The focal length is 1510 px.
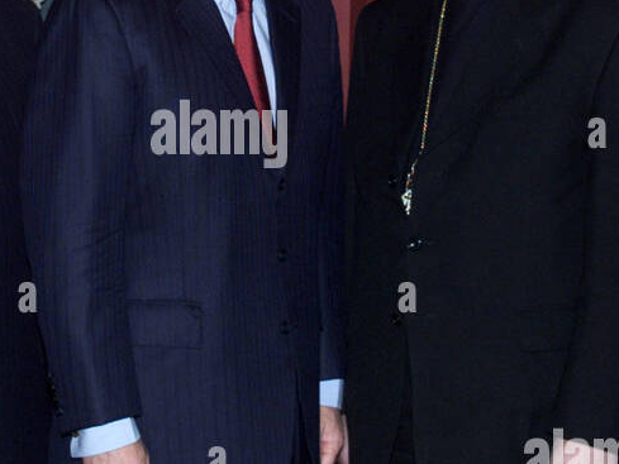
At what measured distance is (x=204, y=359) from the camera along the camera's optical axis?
241 centimetres

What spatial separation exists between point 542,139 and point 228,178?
526mm

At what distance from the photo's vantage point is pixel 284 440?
2.48 m

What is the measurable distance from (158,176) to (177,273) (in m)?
0.16

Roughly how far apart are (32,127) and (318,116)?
0.52m

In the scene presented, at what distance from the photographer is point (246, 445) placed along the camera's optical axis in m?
2.44

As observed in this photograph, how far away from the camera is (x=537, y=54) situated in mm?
2566

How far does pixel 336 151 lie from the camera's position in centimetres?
275

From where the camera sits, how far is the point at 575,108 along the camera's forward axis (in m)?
2.53

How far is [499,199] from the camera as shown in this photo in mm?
2523

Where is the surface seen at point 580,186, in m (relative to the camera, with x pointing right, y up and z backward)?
(0.45, 0.08, -2.54)

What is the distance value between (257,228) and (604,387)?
608 mm

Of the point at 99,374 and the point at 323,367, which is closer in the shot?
the point at 99,374

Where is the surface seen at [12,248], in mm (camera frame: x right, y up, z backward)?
(-503, -28, -2531)

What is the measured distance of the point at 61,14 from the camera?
2.43 m

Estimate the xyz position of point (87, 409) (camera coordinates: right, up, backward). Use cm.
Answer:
(-34, -27, -231)

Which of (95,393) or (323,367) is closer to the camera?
(95,393)

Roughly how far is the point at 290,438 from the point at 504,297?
0.42 metres

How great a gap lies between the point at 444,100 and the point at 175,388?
68cm

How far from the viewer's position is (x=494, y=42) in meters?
2.60
